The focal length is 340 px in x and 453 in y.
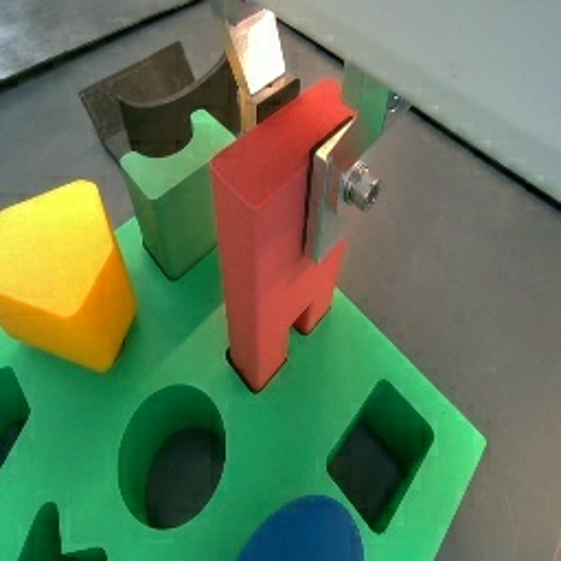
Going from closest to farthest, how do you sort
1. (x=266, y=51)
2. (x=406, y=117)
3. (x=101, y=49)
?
(x=266, y=51), (x=406, y=117), (x=101, y=49)

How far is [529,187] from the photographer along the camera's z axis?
0.340m

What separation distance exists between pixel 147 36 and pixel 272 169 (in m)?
0.443

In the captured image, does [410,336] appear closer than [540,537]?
No

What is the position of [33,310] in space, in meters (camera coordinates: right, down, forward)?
(-0.103, 0.009, 0.146)

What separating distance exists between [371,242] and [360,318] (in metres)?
0.110

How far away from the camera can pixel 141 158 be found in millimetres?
190

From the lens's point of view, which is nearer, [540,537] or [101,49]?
[540,537]

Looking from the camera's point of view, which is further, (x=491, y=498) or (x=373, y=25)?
(x=491, y=498)

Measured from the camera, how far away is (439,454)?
172 millimetres

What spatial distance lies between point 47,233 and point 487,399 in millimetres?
282

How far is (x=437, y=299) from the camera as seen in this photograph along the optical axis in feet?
0.911

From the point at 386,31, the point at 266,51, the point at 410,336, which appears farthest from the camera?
the point at 410,336

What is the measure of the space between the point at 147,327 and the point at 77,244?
0.054 metres

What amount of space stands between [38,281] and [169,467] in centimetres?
11.2

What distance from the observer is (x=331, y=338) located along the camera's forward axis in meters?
0.201

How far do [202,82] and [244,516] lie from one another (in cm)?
26.6

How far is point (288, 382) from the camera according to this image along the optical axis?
0.614ft

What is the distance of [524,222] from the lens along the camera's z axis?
32.1cm

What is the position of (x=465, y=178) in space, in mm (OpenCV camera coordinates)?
(195, -80, 347)

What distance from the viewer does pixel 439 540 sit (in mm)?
155

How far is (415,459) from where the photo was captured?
0.198 meters

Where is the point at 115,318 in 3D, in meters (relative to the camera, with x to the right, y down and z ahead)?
(-0.080, 0.014, 0.172)
